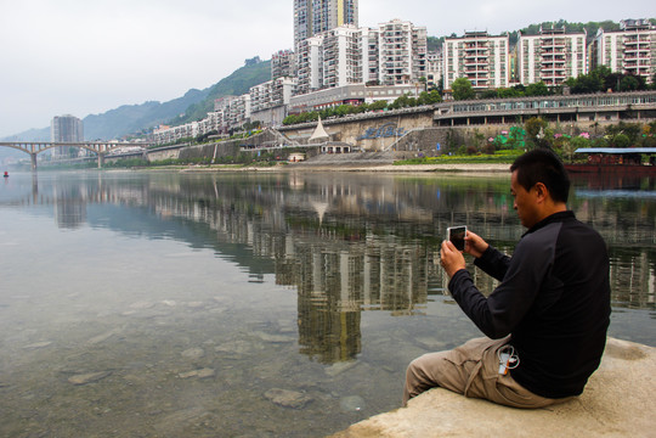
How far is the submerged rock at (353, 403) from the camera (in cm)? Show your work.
Opposite edges: (340, 403), (365, 403)
Real size ≈ 22.6 cm
Size in pixels = 365 - 340 = 25 px
Focal length ≈ 500 px
Depth = focal length * real size / size in pixels = 500 * 22.6 / 25 = 452.0 cm
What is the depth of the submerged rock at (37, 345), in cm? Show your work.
Opposite edges: (24, 347), (51, 342)
Real size ≈ 34.7 cm
Size in pixels = sqrt((51 - 24)^2 + (347 - 342)^2) = 27 px
Depth = focal length * real size / size in pixels = 500 * 34.7 / 27 = 642.6 cm
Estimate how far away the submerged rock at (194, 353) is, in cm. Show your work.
Opposite edges: (181, 353), (204, 353)
Real size ≈ 26.8 cm
Size in pixels = 204 - 181 = 23 px
Depth = focal length * real size / size in pixels = 500 * 26.8 / 23 = 582.6 cm
